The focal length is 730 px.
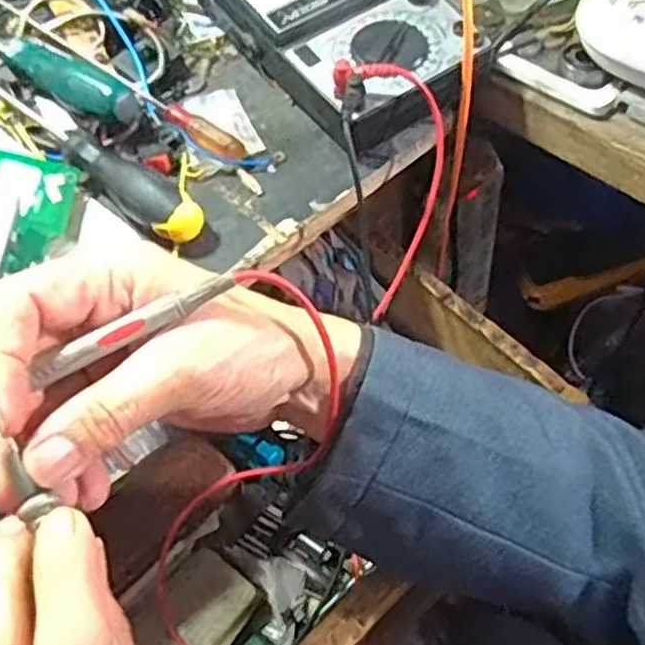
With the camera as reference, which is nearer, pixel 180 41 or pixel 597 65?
pixel 597 65

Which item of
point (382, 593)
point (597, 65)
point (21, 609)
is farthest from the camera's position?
point (597, 65)

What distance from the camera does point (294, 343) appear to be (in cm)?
30.0

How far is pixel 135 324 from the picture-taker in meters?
0.27

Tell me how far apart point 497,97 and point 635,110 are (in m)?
0.09

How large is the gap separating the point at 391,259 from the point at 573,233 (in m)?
0.39

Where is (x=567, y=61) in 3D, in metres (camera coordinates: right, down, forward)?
(0.155, -0.164, 0.447)

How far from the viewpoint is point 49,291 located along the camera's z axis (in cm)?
26.6

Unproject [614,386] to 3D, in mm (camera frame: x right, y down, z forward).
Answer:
(306, 67, 741)

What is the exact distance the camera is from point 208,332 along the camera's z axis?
280 millimetres

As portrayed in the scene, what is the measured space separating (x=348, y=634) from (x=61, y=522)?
0.604ft

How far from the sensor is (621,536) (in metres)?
0.34

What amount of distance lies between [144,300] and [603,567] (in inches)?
9.58

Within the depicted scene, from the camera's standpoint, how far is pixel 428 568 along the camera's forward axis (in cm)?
35.3

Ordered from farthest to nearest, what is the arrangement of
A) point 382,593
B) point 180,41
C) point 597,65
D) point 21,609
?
1. point 180,41
2. point 597,65
3. point 382,593
4. point 21,609

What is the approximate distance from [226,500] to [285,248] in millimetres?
191

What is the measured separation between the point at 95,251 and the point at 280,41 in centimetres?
16.6

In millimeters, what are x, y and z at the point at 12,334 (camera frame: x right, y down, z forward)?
(-104, 4, 259)

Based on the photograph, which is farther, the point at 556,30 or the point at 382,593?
the point at 556,30

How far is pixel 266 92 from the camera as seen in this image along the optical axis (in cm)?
48.2

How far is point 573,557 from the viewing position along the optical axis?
1.100 feet

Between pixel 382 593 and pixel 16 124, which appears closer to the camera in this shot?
pixel 382 593

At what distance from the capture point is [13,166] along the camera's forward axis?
0.41m
